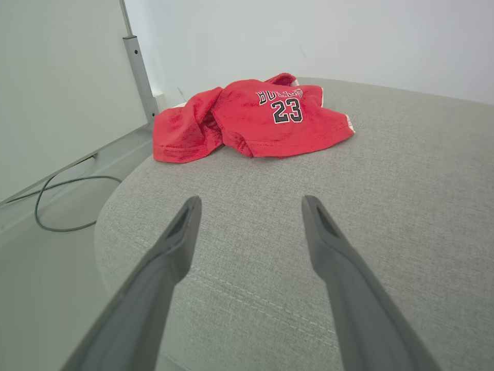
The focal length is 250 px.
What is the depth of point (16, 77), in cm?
56.8
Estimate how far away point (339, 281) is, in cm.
7.2
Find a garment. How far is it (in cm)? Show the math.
Pixel: (266, 117)
Edge pixels: (153, 137), (325, 108)
Size in the image = √((325 - 153)² + (137 - 108)²) = 174 px
True size ≈ 21.1 cm
Depth = focal length × true size / size in the image = 250 × 21.1 / 174 = 30.3 cm
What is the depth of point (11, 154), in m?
0.608
